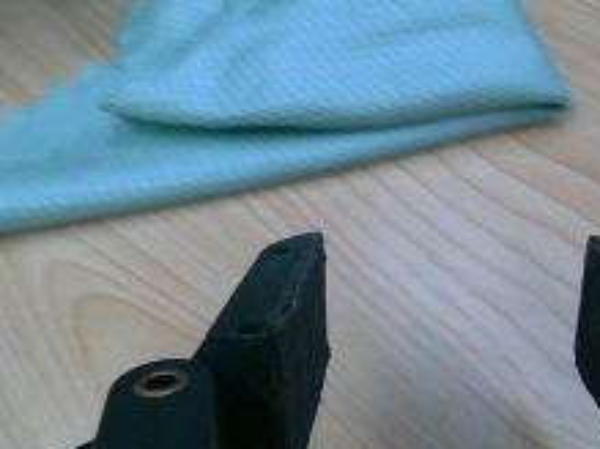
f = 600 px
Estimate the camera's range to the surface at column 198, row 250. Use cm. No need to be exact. It's 16cm away.
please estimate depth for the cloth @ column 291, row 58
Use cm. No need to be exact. Roughly 17cm from the viewpoint.
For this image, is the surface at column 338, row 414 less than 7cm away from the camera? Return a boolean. False
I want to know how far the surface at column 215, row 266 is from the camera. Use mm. The depth is 154mm.
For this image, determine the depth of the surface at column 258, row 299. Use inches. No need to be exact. I'd say 3in.
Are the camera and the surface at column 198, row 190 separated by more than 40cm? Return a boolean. False
